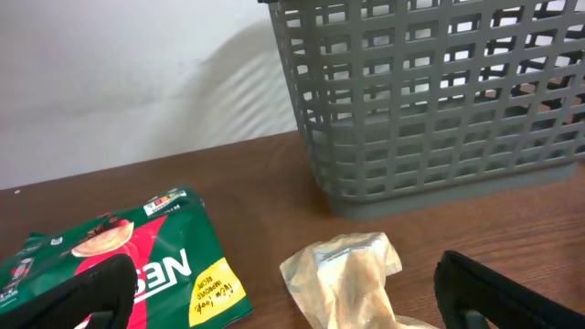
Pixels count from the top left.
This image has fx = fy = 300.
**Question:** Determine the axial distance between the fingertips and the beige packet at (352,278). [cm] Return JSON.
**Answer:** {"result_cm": 10.4}

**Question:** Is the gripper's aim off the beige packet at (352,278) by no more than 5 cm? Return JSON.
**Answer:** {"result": false}

